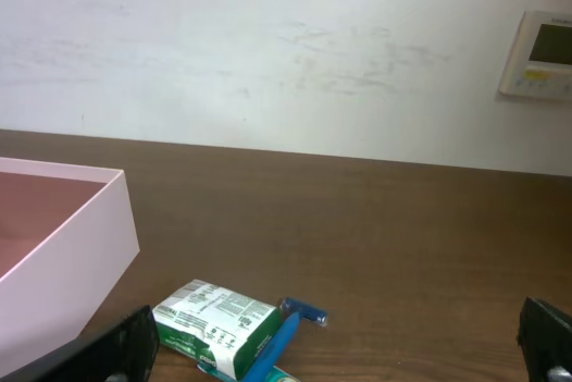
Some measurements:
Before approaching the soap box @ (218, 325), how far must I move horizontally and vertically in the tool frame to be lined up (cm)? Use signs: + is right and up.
(-7.6, -11.6)
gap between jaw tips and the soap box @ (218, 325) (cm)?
18.0
